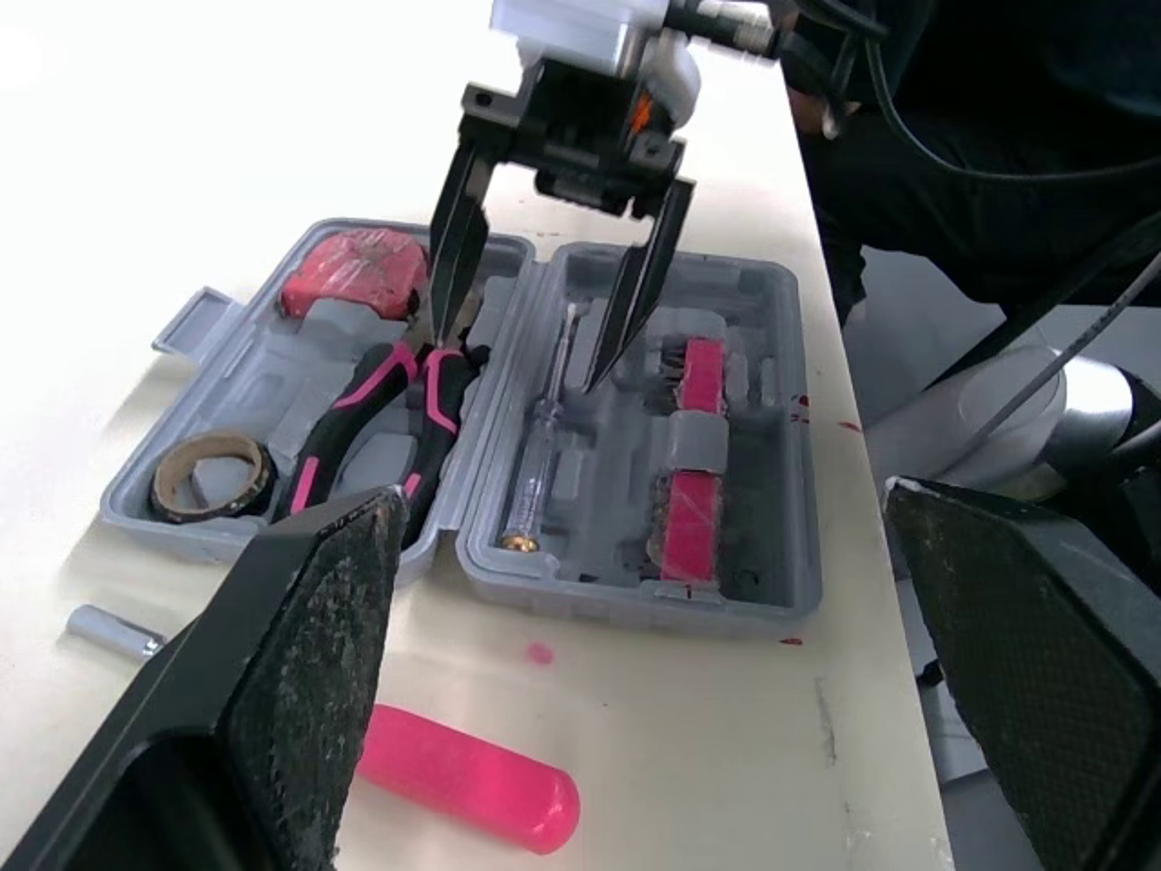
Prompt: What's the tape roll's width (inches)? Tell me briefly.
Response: Best guess: 1.6 inches.

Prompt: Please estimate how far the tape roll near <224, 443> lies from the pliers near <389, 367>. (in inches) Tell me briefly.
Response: Straight line: 2.6 inches.

